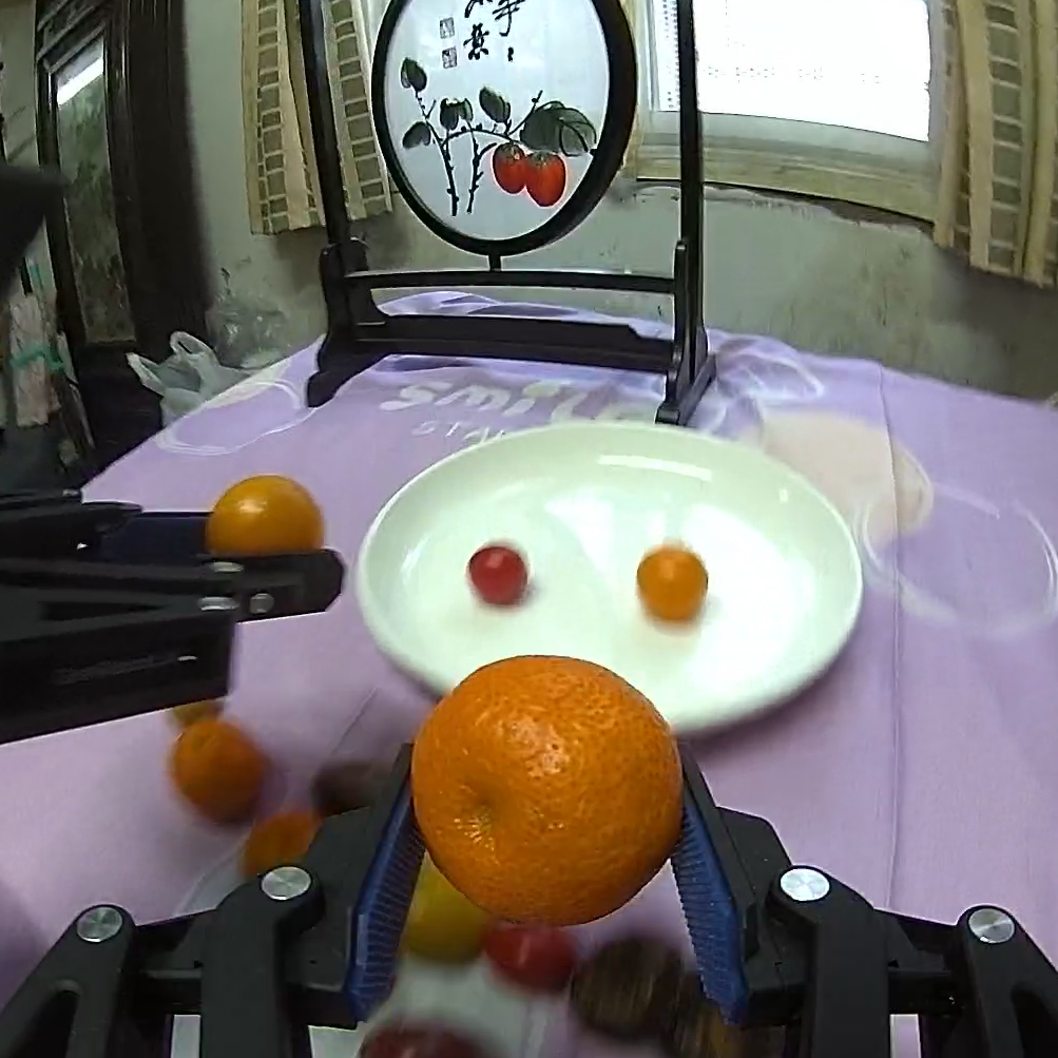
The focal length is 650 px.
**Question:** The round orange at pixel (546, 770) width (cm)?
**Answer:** 4.1

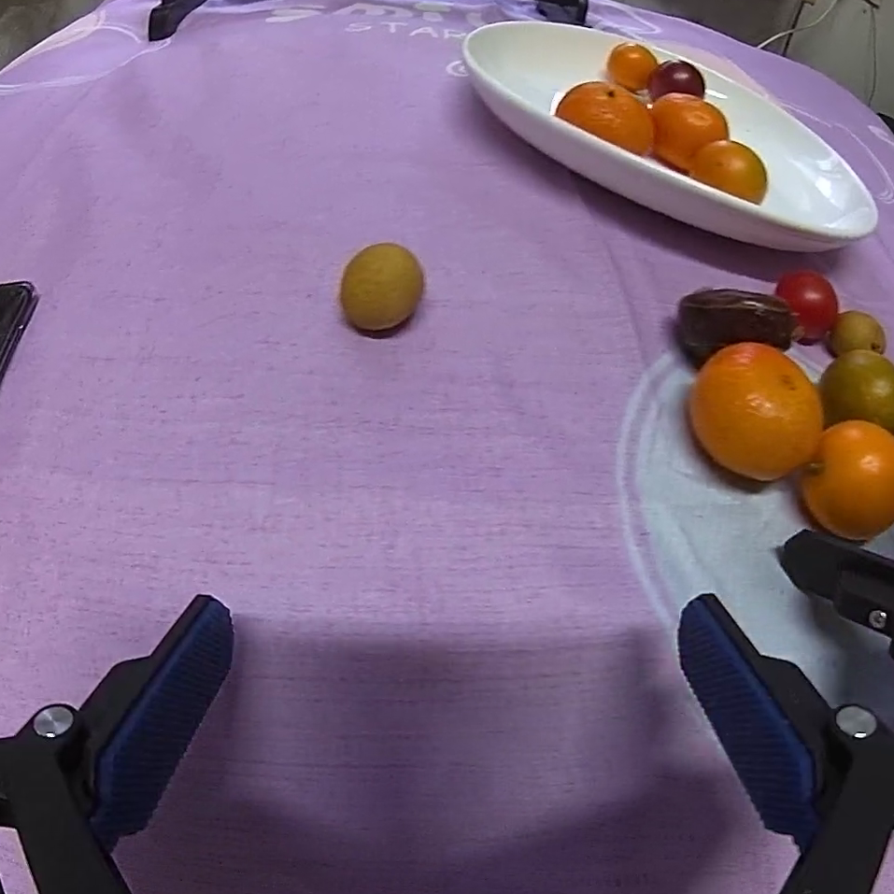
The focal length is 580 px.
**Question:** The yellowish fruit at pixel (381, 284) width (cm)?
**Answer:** 2.5

